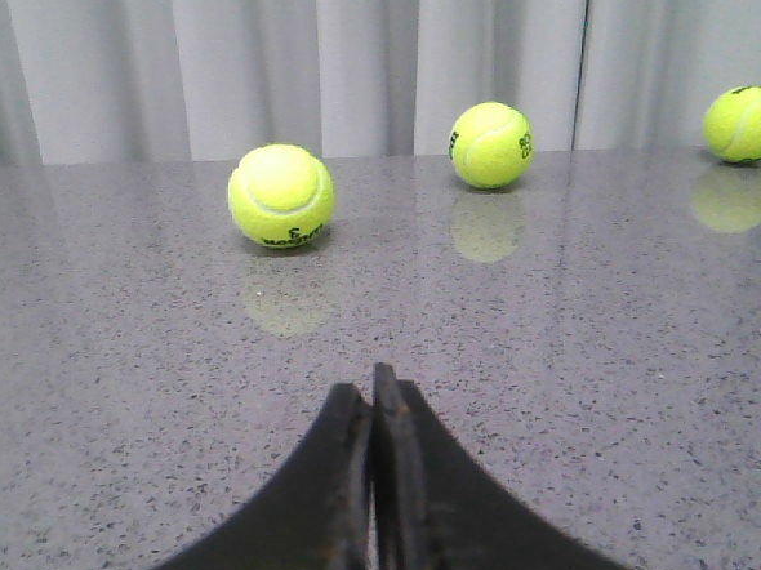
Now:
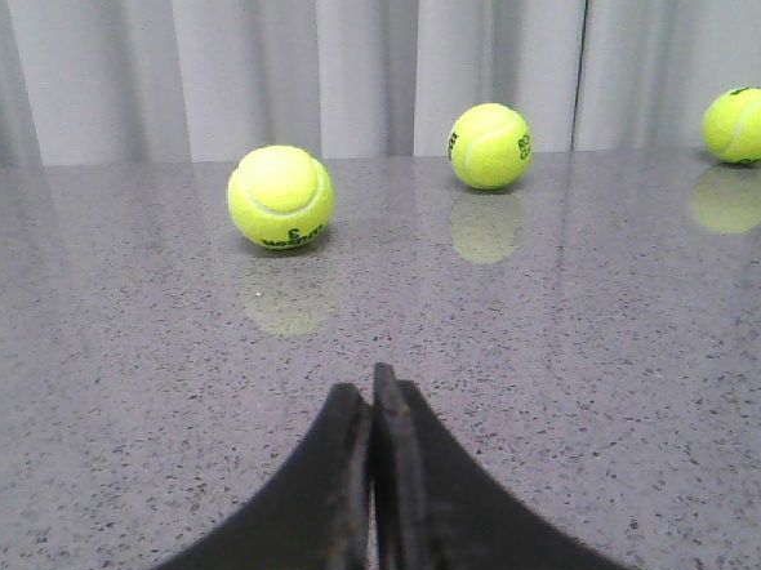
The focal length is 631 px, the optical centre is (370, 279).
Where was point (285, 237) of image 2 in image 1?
[286, 237]
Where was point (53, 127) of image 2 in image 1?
[53, 126]
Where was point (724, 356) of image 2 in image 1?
[726, 356]
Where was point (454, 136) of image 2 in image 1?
[455, 135]
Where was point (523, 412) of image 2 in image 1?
[524, 412]
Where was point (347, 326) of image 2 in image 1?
[348, 326]
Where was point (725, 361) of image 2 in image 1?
[727, 361]
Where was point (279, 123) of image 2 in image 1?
[279, 122]
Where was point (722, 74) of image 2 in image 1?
[724, 73]
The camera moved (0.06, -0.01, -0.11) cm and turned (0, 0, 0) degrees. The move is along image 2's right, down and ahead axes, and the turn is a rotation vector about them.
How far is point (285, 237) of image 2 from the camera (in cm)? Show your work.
Same point in image 1: (286, 237)
Lens distortion: small
Without the rotation = (286, 237) rotated by (0, 0, 0) degrees = (286, 237)
Shift in x = 286 - 285 = 1 px, too small to triangulate
Depth by eye ≈ 39.1 cm
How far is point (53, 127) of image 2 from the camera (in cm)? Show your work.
Same point in image 1: (53, 126)
Lens distortion: small
Without the rotation = (53, 126) rotated by (0, 0, 0) degrees = (53, 126)
Shift in y = 126 - 127 = -1 px, too small to triangulate
Depth by eye ≈ 61.8 cm
